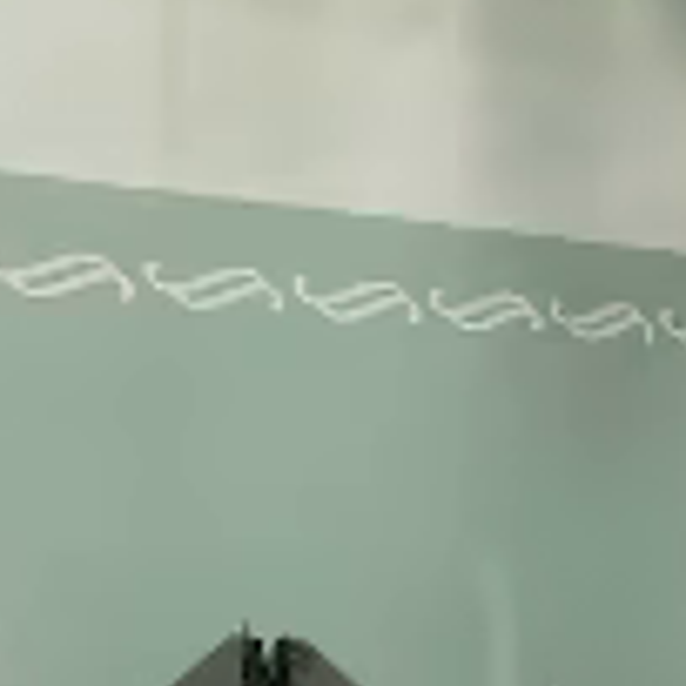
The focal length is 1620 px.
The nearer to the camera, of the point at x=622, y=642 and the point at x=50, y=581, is the point at x=50, y=581.
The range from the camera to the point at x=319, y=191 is 344 millimetres.
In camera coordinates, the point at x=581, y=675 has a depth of 380 millimetres.
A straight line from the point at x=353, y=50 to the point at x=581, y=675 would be 154 millimetres long.
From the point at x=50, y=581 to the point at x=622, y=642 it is 149 millimetres.
